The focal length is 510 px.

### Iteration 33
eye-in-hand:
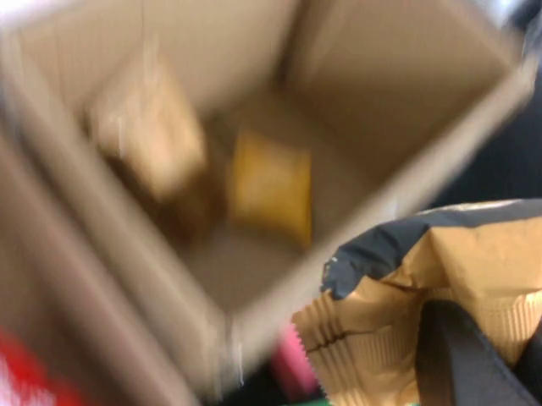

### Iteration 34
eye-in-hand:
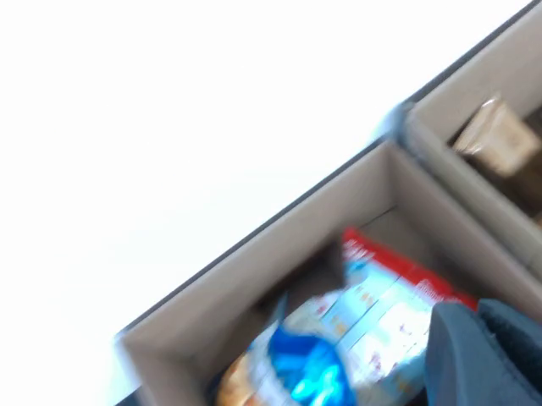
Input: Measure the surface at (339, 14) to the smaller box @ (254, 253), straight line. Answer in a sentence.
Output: I'd say 0.230 metres.
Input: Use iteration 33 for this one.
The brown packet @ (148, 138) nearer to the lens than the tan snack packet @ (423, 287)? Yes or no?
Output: no
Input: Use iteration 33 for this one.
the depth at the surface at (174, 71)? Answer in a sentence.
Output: The surface at (174, 71) sits about 0.394 metres away.
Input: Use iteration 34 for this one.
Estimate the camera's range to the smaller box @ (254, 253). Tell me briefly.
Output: Maybe 0.479 metres.
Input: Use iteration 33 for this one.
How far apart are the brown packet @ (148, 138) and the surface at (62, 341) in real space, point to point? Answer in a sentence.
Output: My estimate is 0.154 metres.
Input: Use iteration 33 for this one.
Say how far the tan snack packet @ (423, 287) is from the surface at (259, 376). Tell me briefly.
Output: About 0.341 metres apart.
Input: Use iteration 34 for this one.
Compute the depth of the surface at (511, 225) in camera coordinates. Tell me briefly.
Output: 0.383 metres, roughly.
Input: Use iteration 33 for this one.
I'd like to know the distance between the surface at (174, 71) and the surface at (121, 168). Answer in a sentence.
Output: It's about 0.085 metres.
